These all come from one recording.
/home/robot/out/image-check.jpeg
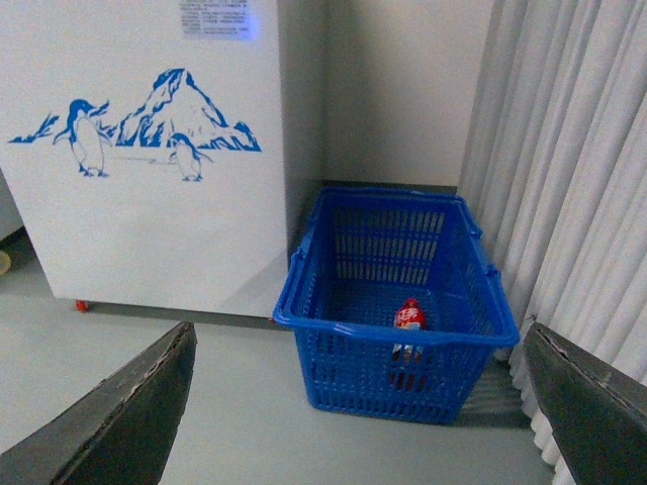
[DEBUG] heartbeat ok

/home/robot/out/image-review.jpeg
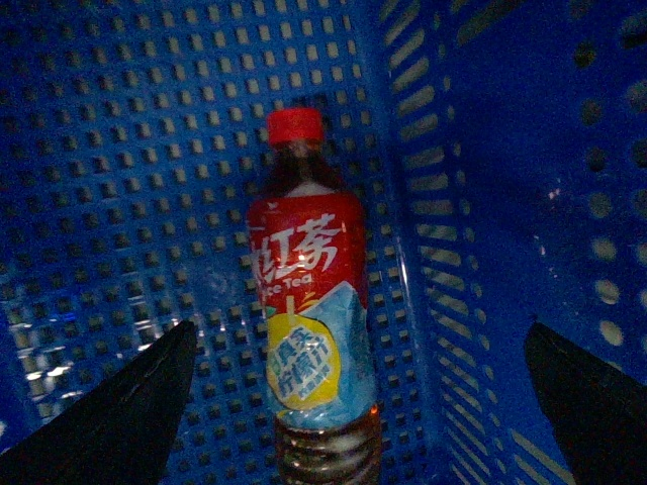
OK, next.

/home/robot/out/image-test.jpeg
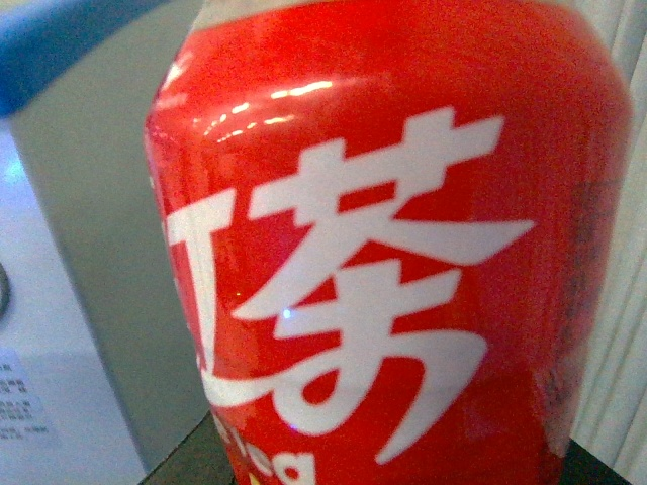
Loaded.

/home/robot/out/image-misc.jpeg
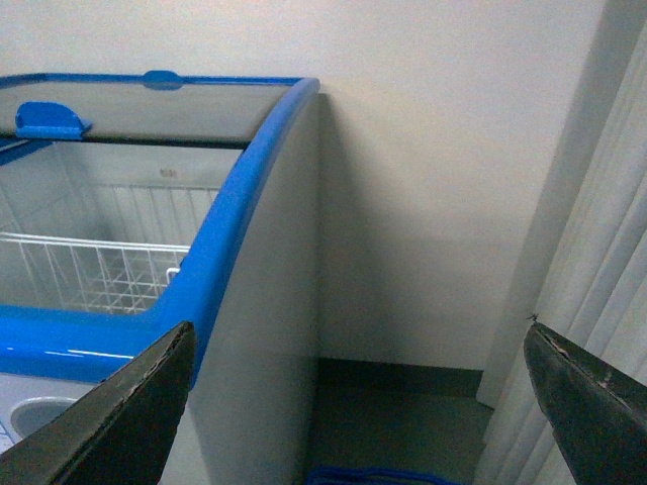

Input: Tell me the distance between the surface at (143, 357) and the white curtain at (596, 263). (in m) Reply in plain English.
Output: The estimated distance from the white curtain at (596, 263) to the surface at (143, 357) is 0.587 m.
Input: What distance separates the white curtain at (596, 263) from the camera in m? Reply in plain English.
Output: The camera is separated from the white curtain at (596, 263) by 0.519 m.
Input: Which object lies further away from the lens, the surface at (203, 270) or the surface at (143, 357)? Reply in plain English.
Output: Between the surface at (203, 270) and the surface at (143, 357), the greater distance from the camera belongs to the surface at (203, 270).
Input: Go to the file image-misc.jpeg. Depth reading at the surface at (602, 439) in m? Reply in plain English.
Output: The range from the camera to the surface at (602, 439) is 0.075 m.
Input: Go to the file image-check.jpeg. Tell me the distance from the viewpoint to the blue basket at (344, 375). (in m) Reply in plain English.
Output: From the lens, the blue basket at (344, 375) is about 0.662 m away.
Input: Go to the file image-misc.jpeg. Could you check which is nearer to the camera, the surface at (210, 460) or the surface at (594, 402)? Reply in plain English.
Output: The nearer to the camera, of the surface at (210, 460) and the surface at (594, 402), is the surface at (594, 402).
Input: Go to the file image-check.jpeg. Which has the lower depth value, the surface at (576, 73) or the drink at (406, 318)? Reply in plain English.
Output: Between the surface at (576, 73) and the drink at (406, 318), the one that comes first in depth is the surface at (576, 73).
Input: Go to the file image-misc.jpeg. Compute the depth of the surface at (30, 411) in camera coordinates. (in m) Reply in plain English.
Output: From where the picture was taken, the surface at (30, 411) is about 0.262 m away.
